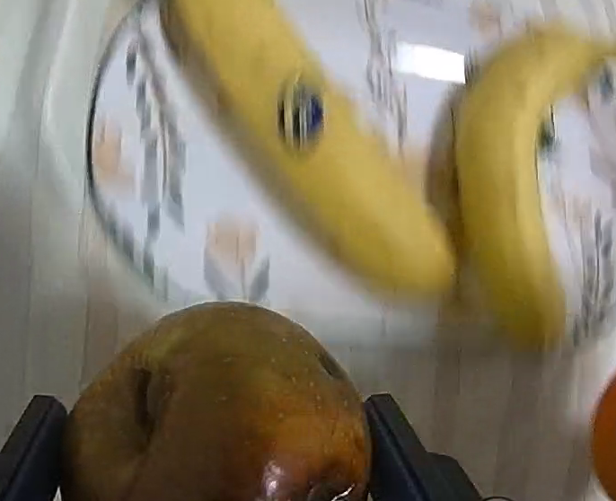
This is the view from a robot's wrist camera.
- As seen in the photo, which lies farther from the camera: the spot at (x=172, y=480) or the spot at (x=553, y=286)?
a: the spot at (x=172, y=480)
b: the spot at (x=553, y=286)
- b
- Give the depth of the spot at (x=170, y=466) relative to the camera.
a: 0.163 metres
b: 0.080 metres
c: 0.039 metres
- b
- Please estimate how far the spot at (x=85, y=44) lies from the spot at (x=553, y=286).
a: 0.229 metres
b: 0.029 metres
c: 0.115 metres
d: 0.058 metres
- a
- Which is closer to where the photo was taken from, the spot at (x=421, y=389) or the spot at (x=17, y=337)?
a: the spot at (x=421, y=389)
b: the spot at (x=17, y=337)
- b
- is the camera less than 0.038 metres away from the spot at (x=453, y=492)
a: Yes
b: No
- b
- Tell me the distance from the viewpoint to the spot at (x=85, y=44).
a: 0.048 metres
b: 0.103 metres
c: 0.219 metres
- c
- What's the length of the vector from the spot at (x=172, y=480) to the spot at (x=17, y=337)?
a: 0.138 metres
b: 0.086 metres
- a
